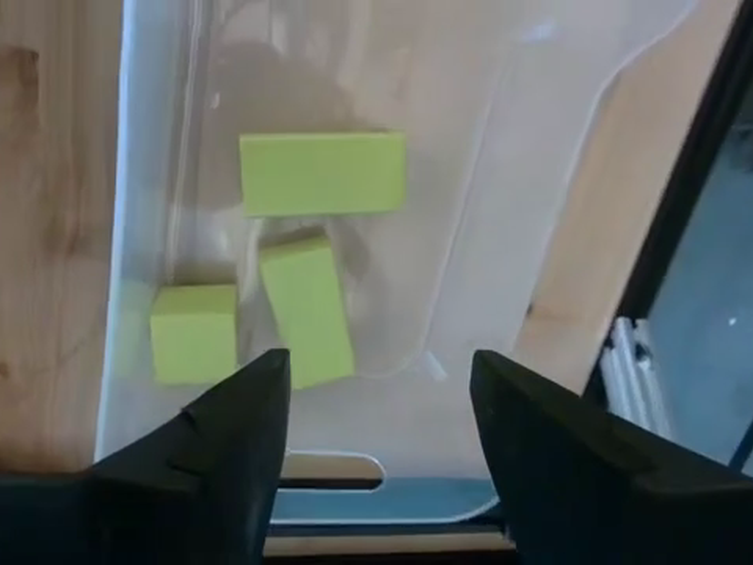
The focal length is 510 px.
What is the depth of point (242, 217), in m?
0.202
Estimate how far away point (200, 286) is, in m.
0.204
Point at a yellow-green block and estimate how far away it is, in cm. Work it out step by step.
Location: (314, 173)
Endpoints: (242, 175), (405, 173)
Apparent span = √((405 - 242)² + (175 - 173)²) = 163 px
Actual span ≈ 5.9 cm
Distance from the camera = focal length × actual span / apparent span = 510 × 5.9 / 163 = 18.5 cm
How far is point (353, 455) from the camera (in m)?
0.259
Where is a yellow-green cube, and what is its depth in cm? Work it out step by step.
Location: (297, 264)
Endpoints: (293, 244), (323, 382)
Apparent span = √((323 - 293)² + (382 - 244)²) = 141 px
Actual span ≈ 6.0 cm
Distance from the camera = focal length × actual span / apparent span = 510 × 6.0 / 141 = 21.7 cm
